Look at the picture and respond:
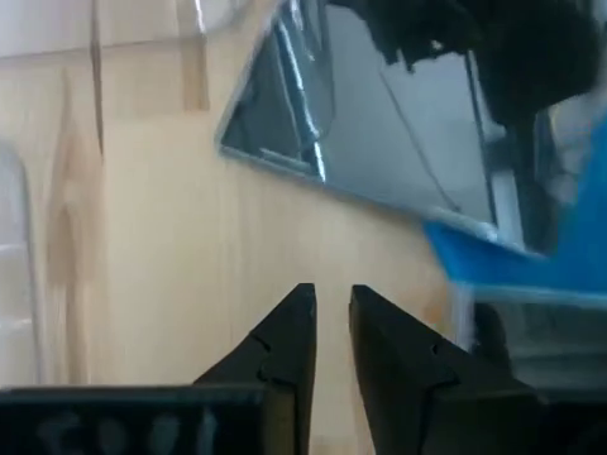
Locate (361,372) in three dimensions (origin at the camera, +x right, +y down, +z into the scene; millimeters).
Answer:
(13, 34, 95)

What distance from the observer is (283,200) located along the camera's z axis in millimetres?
168

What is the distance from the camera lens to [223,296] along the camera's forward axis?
16.0cm

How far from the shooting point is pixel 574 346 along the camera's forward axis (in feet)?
0.489

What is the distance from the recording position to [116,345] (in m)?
0.157

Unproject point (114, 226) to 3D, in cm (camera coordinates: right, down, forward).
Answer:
(-7.7, 0.0, 16.5)

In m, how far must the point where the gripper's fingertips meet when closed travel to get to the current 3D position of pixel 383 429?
0.036

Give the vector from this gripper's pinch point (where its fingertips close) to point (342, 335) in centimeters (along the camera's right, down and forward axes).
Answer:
(0.6, 2.1, 4.8)

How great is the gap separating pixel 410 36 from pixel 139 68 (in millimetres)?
116

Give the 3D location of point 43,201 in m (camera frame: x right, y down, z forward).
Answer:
(-0.108, -0.011, 0.168)

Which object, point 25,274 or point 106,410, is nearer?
point 106,410

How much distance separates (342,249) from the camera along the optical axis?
164 mm

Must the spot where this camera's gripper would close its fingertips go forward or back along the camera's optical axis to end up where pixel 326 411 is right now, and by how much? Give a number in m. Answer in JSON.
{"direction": "forward", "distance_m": 0.043}

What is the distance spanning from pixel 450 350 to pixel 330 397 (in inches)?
3.74

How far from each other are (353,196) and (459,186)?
0.040m

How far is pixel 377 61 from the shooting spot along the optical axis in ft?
0.541

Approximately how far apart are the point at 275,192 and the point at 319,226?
23mm

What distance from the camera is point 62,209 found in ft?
0.547

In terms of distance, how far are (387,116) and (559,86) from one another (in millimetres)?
68

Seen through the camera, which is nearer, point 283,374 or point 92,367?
point 283,374

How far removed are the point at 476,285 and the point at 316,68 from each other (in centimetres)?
10.5

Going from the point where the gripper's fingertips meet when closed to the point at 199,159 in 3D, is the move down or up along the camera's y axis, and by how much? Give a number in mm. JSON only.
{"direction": "up", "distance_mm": 49}

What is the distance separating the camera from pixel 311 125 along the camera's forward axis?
0.538 feet

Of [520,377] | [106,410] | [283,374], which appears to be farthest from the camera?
[520,377]

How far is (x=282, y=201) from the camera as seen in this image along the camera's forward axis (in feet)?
0.549

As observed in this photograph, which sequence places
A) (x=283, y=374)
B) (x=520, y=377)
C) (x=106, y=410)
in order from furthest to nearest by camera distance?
1. (x=520, y=377)
2. (x=283, y=374)
3. (x=106, y=410)
